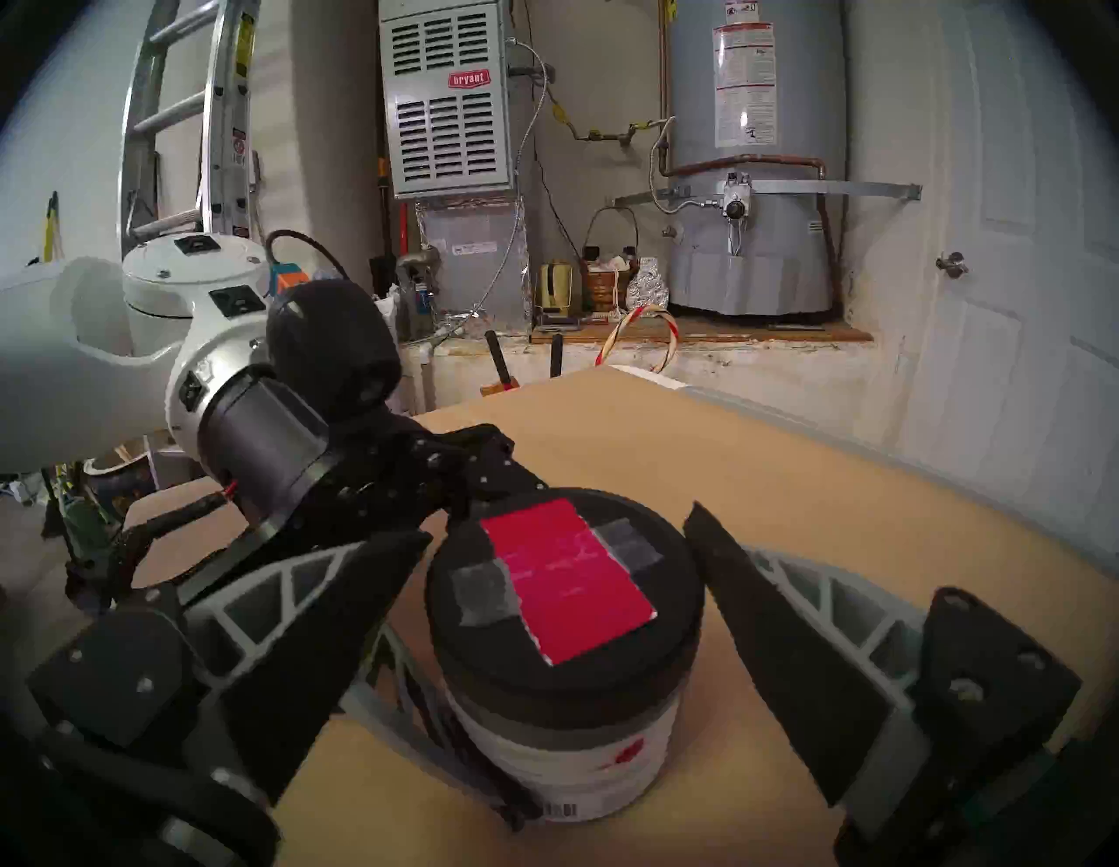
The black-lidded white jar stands 9 centimetres high.
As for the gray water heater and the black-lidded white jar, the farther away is the gray water heater.
